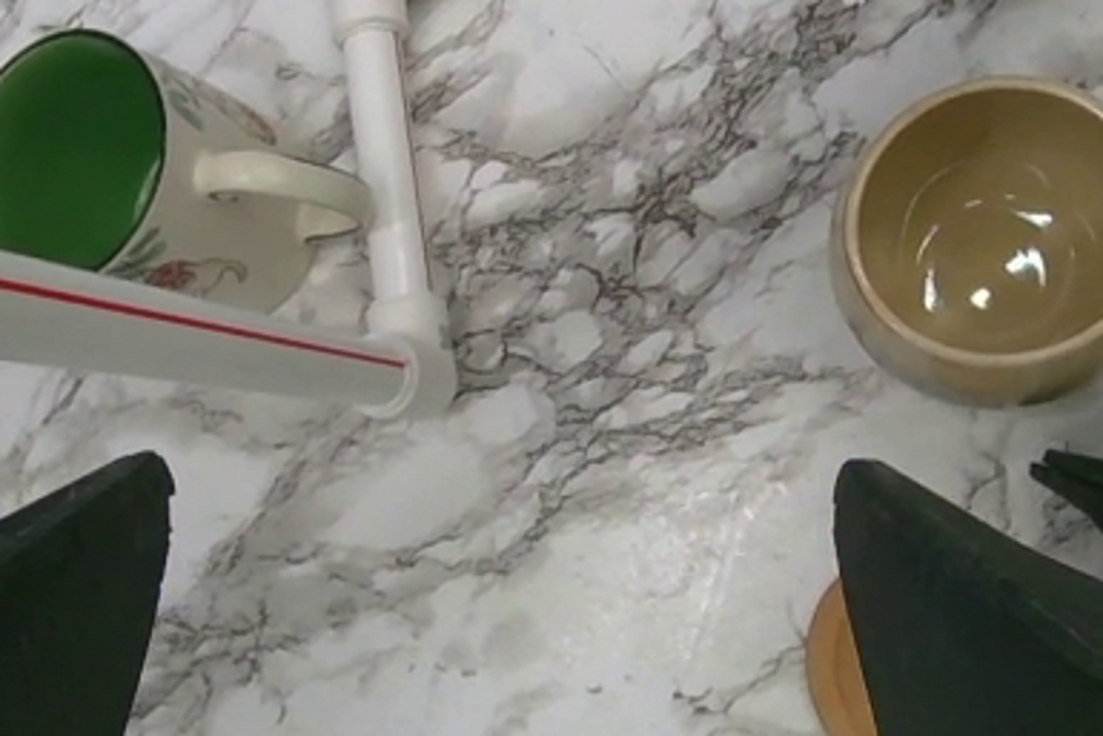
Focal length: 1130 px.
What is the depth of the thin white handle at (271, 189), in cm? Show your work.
Real size ≈ 6.8 cm
Endpoints: (196, 164), (367, 221)
Apparent size = sqrt((367 - 196)^2 + (221 - 164)^2) = 180 px
Depth = focal length * real size / apparent size = 1130 * 6.8 / 180 = 42.7 cm
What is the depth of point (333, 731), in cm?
47.8
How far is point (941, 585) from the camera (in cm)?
11.0
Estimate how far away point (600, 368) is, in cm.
45.6
